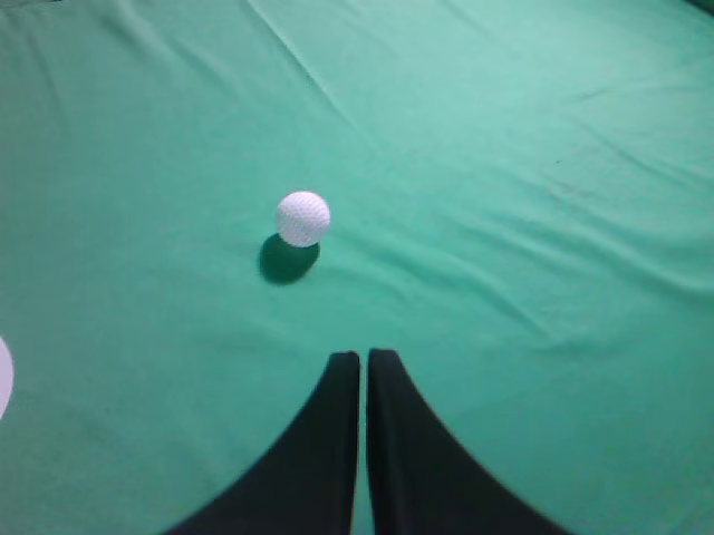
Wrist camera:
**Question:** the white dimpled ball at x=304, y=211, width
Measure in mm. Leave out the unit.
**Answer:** 36

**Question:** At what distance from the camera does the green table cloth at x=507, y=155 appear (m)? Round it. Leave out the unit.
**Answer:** 0.50

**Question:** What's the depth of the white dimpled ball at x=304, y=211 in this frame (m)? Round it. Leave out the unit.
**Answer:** 0.37

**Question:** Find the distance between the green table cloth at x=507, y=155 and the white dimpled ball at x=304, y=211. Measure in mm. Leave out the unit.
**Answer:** 220

